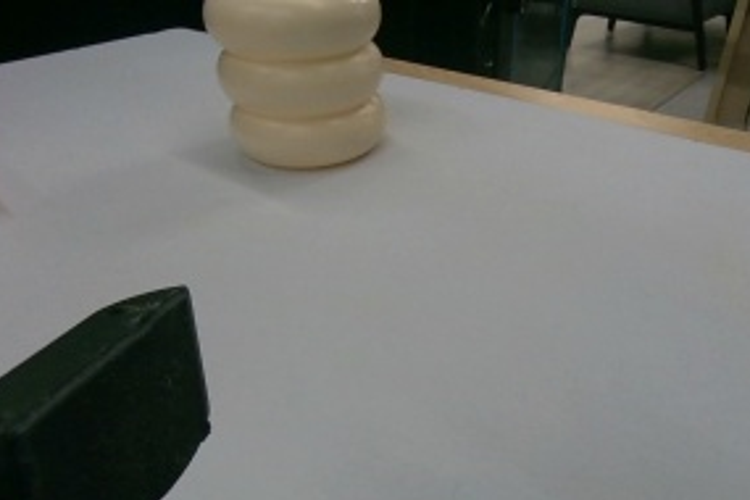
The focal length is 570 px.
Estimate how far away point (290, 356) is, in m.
0.23
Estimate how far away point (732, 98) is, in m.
1.41
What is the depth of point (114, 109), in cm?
45.3
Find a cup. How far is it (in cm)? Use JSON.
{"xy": [296, 80], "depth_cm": 32.6}
